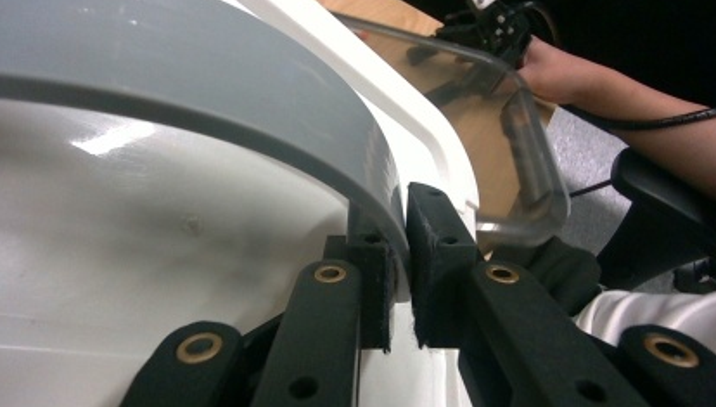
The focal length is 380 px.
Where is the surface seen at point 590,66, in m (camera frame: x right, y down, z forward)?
(0.265, -0.156, 0.423)

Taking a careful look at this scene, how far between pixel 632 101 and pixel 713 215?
0.502 feet

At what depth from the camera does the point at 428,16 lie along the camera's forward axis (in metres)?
0.572

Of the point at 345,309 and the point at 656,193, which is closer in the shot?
the point at 345,309

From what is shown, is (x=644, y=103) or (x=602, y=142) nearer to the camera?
(x=644, y=103)

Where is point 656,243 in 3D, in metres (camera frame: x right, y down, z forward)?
(0.361, 0.048, 0.449)

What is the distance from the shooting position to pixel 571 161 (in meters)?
1.384

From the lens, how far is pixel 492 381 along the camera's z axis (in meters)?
0.066

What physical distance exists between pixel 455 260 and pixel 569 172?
1488 millimetres

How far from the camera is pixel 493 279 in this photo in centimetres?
7.0

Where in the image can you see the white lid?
(165, 229)

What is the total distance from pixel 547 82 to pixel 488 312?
0.445 m

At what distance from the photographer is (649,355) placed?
2.14 inches

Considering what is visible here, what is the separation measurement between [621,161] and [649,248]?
117 mm

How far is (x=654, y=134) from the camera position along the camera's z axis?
416 millimetres

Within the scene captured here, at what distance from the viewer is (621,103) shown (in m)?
0.420

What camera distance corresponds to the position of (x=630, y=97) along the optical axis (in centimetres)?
41.6
